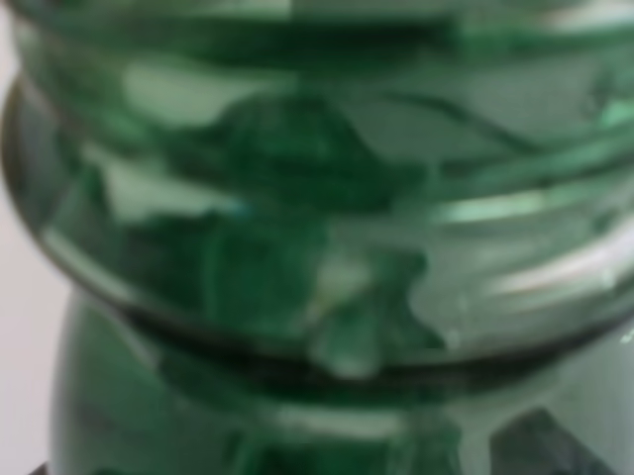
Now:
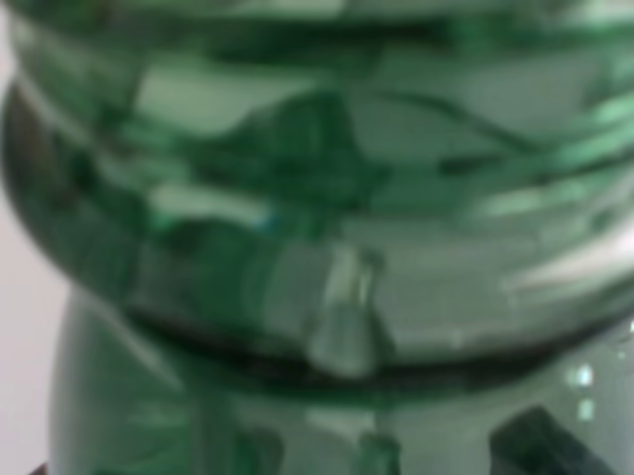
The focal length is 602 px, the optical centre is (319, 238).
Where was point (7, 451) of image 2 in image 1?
out of view
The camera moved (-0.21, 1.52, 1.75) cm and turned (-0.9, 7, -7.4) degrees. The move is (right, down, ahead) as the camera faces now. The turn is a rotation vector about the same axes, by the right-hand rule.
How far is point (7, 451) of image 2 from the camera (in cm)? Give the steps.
In image 1: out of view, so can't triangulate
Estimated depth ≈ 32.0 cm
